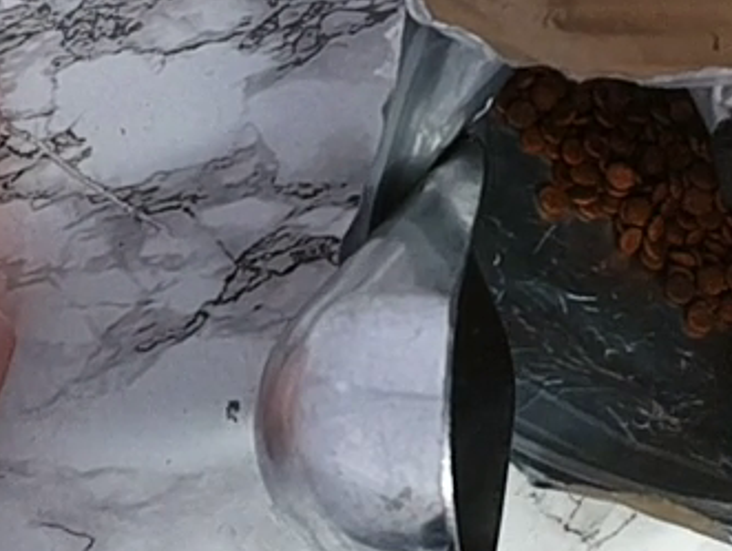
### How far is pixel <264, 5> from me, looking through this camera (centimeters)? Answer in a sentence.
The distance between the lens and pixel <264, 5> is 21.8 cm.

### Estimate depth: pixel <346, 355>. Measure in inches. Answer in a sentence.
Pixel <346, 355> sits 4.1 in from the camera.

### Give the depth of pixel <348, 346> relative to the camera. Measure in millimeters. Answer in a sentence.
Pixel <348, 346> is at a depth of 105 mm.

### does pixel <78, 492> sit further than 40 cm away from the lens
no

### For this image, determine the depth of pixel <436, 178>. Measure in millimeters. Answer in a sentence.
The camera sees pixel <436, 178> at a depth of 125 mm.

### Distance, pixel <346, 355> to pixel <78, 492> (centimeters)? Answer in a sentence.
The 3D distance between pixel <346, 355> and pixel <78, 492> comes to 11.3 cm.

